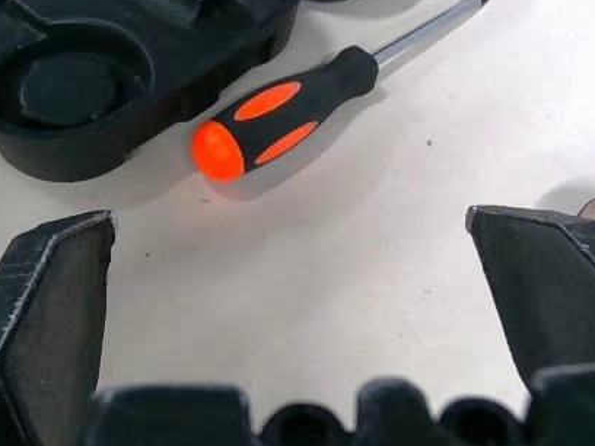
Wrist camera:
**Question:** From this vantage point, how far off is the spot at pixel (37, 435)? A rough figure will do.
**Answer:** Roughly 0.06 metres

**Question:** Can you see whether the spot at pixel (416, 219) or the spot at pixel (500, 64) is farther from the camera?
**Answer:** The spot at pixel (500, 64)

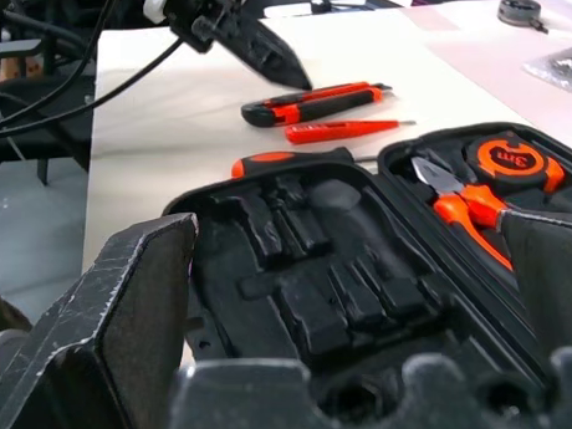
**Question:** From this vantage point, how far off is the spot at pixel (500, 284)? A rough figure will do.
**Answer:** Roughly 0.24 metres

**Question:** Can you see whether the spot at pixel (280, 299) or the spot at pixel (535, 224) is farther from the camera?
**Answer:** The spot at pixel (280, 299)

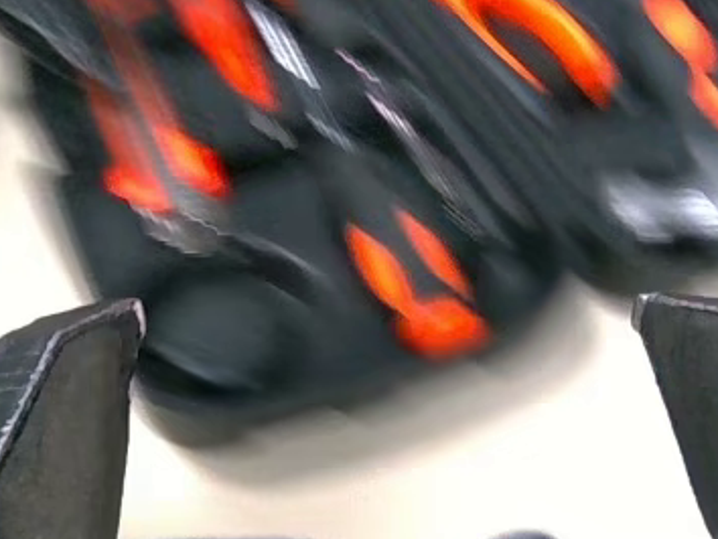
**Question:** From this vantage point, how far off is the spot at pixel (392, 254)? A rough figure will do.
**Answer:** Roughly 0.25 metres

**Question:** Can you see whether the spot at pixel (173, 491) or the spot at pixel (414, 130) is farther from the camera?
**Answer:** The spot at pixel (414, 130)

